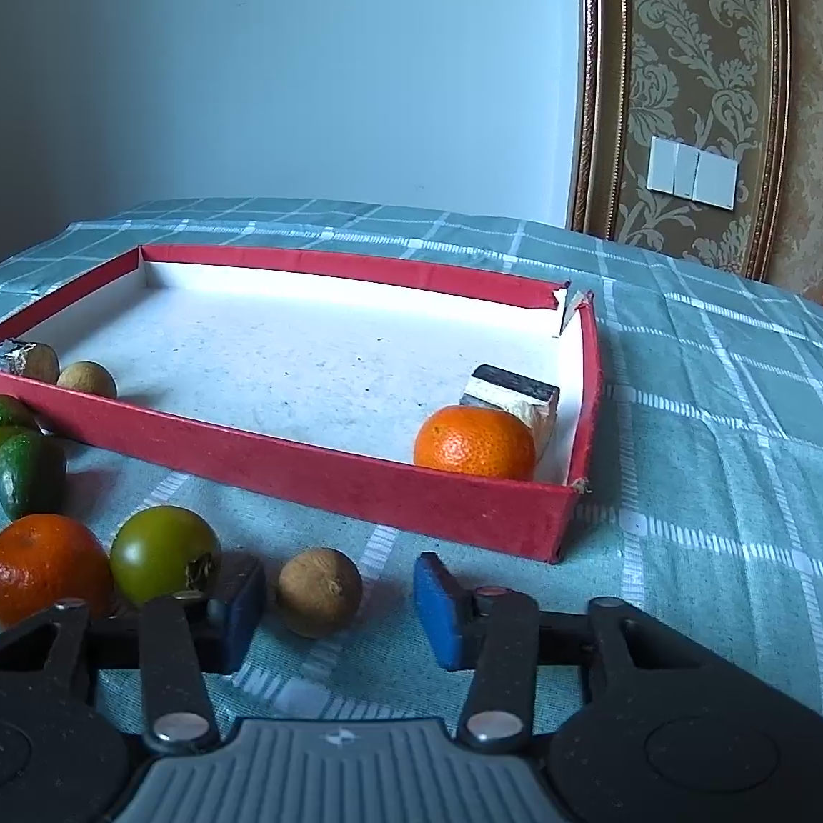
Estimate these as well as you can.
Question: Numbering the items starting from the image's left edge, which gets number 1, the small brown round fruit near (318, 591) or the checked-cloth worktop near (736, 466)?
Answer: the small brown round fruit

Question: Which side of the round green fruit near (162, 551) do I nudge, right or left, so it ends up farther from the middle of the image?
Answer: right

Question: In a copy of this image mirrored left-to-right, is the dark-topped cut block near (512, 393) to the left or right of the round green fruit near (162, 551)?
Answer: left

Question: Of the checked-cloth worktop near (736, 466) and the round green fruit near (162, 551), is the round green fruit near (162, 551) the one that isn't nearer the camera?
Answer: no

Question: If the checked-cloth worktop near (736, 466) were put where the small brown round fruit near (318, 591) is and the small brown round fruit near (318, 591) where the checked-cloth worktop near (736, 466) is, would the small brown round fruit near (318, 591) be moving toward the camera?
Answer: no

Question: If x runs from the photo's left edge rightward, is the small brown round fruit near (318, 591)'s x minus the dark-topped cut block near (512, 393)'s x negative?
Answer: yes

